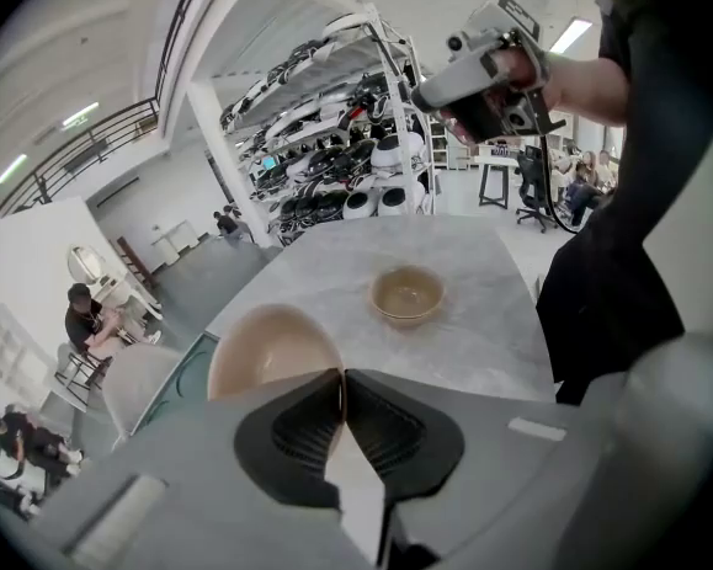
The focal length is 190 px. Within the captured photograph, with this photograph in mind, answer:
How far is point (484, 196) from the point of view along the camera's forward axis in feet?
9.21

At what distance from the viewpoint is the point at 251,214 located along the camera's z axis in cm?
223.0

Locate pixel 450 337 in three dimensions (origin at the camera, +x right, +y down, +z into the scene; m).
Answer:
(0.149, 0.084, 0.276)

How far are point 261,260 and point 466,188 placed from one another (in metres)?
4.26

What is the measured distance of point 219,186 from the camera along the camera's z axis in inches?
168.11

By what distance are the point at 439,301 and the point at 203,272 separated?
3.71 meters

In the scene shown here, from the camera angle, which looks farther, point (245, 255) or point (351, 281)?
point (245, 255)

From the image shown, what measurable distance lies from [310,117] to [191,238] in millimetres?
5268

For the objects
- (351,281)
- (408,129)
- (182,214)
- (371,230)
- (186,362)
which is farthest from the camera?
(182,214)

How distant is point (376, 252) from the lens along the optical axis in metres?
0.49

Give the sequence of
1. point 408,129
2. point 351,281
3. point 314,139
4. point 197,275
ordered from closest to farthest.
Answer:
point 351,281 → point 408,129 → point 314,139 → point 197,275

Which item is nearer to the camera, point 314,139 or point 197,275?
point 314,139

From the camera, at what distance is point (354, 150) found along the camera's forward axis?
3.946 feet

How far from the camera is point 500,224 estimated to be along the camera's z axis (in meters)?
2.27

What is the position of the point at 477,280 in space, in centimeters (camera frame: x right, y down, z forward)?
(24.5, -0.9, 34.5)

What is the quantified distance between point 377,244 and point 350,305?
0.23 meters

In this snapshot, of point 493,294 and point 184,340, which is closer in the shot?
point 493,294

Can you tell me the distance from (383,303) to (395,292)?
0.04 meters

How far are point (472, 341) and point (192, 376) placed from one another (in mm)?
449

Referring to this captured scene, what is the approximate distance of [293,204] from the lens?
1.98 m

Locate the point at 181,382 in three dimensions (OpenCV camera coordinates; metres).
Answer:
(-0.285, 0.167, 0.211)

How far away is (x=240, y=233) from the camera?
12.107 feet

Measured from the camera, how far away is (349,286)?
1.371 ft
